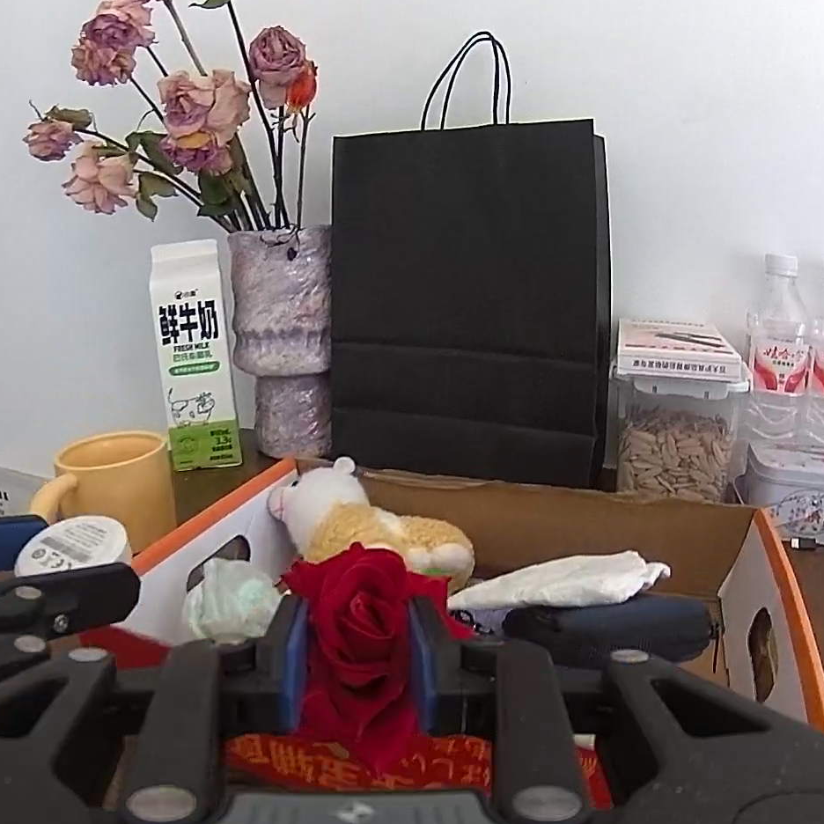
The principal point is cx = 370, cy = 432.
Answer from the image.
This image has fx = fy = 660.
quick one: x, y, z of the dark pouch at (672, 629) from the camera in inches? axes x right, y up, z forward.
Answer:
[4.9, -2.7, 9.2]
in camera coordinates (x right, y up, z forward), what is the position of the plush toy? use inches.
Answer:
[-0.7, -1.3, 15.2]
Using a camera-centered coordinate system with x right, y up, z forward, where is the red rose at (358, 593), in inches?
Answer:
[0.0, -1.1, 5.4]
